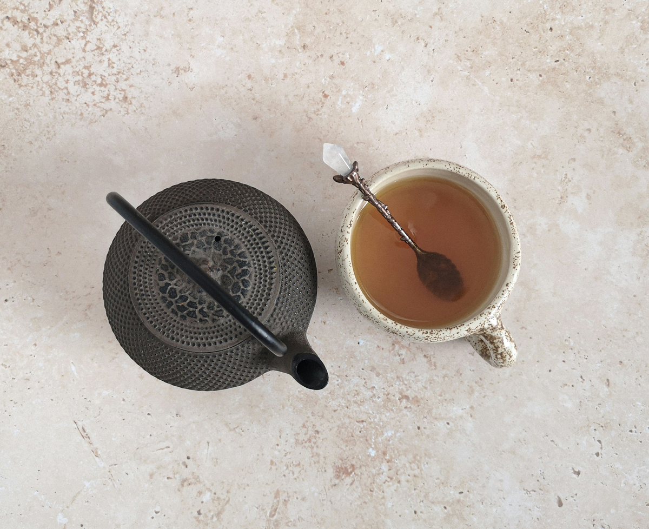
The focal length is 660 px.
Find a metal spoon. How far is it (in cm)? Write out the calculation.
Position in the image: (426, 262)
Opposite edges: (325, 143), (458, 298)
Size in pixels = √((458 - 325)² + (298 - 143)²) = 204 px
Real size ≈ 13.3 cm
Depth = focal length · real size / size in pixels = 660 · 13.3 / 204 = 43.0 cm
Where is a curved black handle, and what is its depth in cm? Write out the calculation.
Position in the image: (195, 273)
Opposite edges: (108, 193), (285, 353)
Size in pixels = √((285 - 108)² + (353 - 193)²) = 239 px
Real size ≈ 11.9 cm
Depth = focal length · real size / size in pixels = 660 · 11.9 / 239 = 32.9 cm
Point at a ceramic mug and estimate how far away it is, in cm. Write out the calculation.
Position in the image: (484, 314)
Opposite edges: (385, 168), (509, 364)
Size in pixels = √((509 - 385)² + (364 - 168)²) = 232 px
Real size ≈ 14.3 cm
Depth = focal length · real size / size in pixels = 660 · 14.3 / 232 = 40.7 cm
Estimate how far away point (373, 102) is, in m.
0.49
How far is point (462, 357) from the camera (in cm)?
49.2
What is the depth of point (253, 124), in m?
0.49
